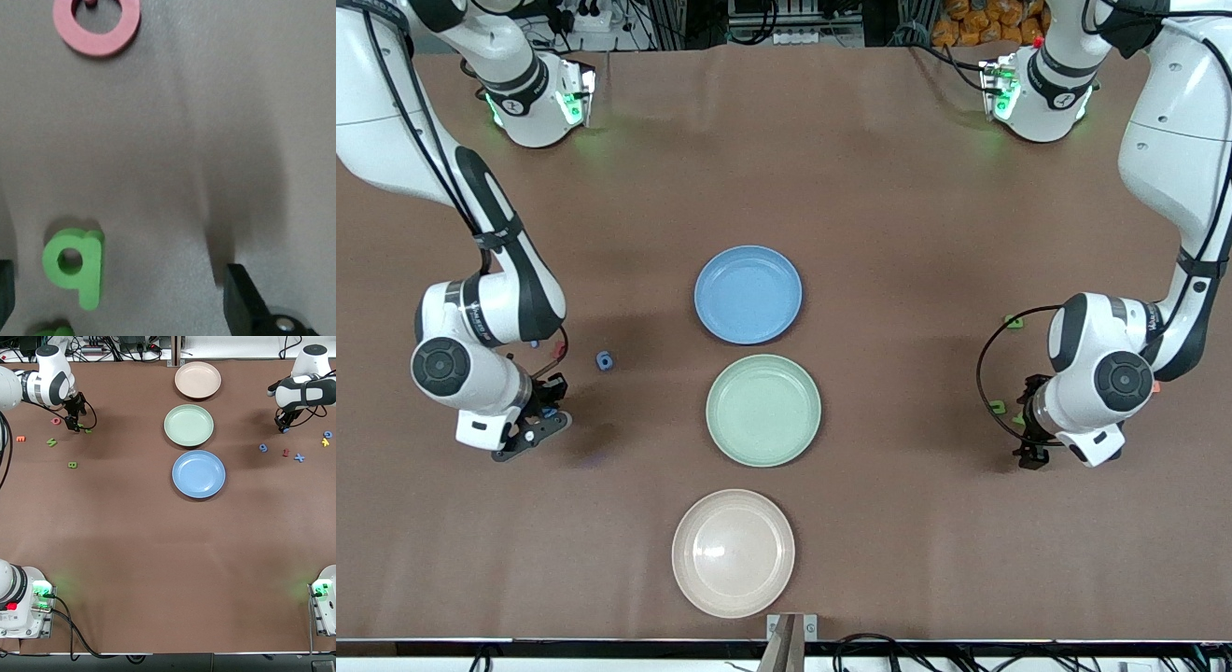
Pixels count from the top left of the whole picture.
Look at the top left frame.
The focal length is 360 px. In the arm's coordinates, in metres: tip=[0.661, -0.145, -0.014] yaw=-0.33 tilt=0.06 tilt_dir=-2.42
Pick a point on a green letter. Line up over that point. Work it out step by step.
Green letter: pixel (76, 260)
Where the gripper would land: (119, 280)
Offset right in the image ~ -0.018 m
Offset up in the image ~ 0.014 m
Image right, in the arm's axes = (cos(yaw), sin(yaw)) = (cos(-0.33), sin(-0.33)) = (0.946, -0.324)
Image up, in the arm's axes = (-sin(yaw), cos(yaw)) = (0.324, 0.946)
Move = offset right * image right + offset up * image up = -0.018 * (0.946, -0.324) + 0.014 * (0.324, 0.946) = (-0.012, 0.019) m
New position = tip + move = (0.661, -0.145) + (-0.012, 0.019) = (0.649, -0.126) m
Length of the move = sqrt((-0.012)**2 + 0.019**2) = 0.022 m
Lined up before moving (within 0.02 m)? 0.022 >= 0.02, so no
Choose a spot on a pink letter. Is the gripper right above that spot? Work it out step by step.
Pink letter: pixel (96, 8)
Where the gripper would land: (119, 280)
Offset right in the image ~ -0.005 m
Offset up in the image ~ 0.119 m
Image right, in the arm's axes = (cos(yaw), sin(yaw)) = (cos(-0.33), sin(-0.33)) = (0.946, -0.324)
Image up, in the arm's axes = (-sin(yaw), cos(yaw)) = (0.324, 0.946)
Move = offset right * image right + offset up * image up = -0.005 * (0.946, -0.324) + 0.119 * (0.324, 0.946) = (0.034, 0.114) m
New position = tip + move = (0.661, -0.145) + (0.034, 0.114) = (0.695, -0.031) m
Length of the move = sqrt(0.034**2 + 0.114**2) = 0.119 m
Lined up (within 0.02 m)? 0.119 >= 0.02, so no
